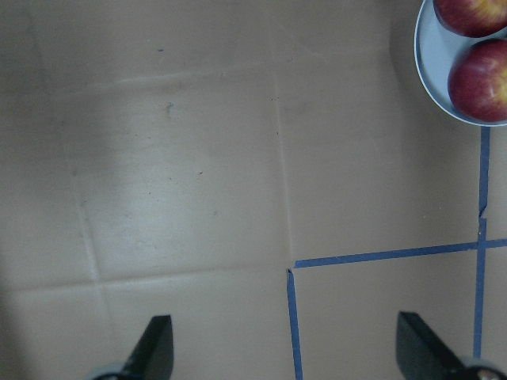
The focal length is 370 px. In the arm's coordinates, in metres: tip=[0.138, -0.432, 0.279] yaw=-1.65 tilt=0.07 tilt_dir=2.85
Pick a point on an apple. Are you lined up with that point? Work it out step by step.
Apple: pixel (478, 75)
Spot straight below the gripper: (270, 197)
Gap right in the picture ≈ 0.194 m
Gap up in the picture ≈ 0.125 m
Picture right, in the arm's axes = (cos(yaw), sin(yaw)) = (cos(-1.65), sin(-1.65)) = (-0.079, -0.997)
Picture up, in the arm's axes = (-sin(yaw), cos(yaw)) = (0.997, -0.079)
Move = gap right × picture right + gap up × picture up = 0.194 × (-0.079, -0.997) + 0.125 × (0.997, -0.079) = (0.109, -0.203) m
New position = tip + move = (0.138, -0.432) + (0.109, -0.203) = (0.247, -0.635) m
Distance to move = √(0.109² + (-0.203)²) = 0.230 m
Lined up (within 0.02 m)? 0.230 ≥ 0.02, so no
